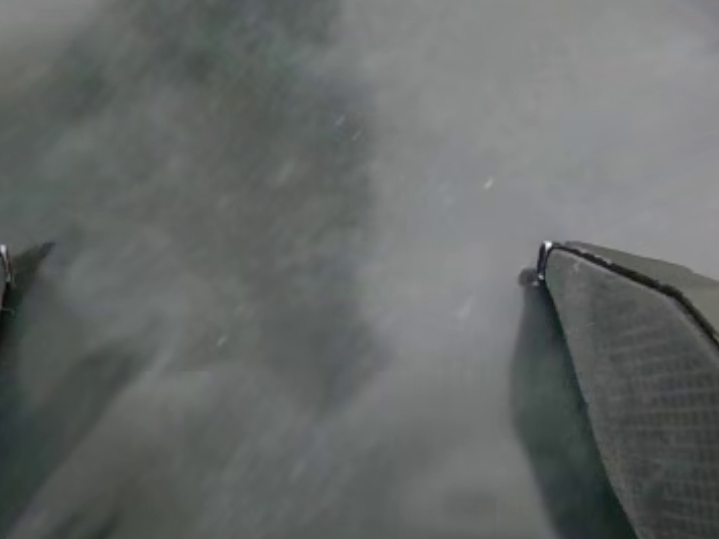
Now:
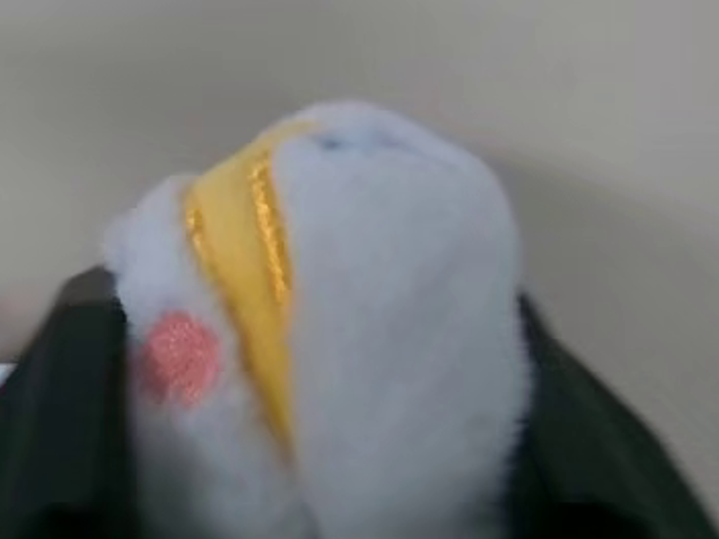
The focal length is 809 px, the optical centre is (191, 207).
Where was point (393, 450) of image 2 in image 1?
out of view
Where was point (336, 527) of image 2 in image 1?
out of view
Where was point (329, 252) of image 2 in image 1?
out of view
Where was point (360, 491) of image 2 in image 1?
out of view
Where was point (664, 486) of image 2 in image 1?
on the gripper
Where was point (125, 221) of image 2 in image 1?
out of view
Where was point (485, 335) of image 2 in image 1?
out of view
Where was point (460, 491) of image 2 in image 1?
out of view
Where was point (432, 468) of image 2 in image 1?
out of view
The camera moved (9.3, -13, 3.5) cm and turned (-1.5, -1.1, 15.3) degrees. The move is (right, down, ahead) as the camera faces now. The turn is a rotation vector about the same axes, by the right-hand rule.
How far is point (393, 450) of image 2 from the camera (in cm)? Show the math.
Match in image 1: out of view, so can't triangulate
Depth ~ 6.2 cm
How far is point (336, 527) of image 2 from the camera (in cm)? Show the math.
Match in image 1: out of view, so can't triangulate
Depth ~ 6.3 cm
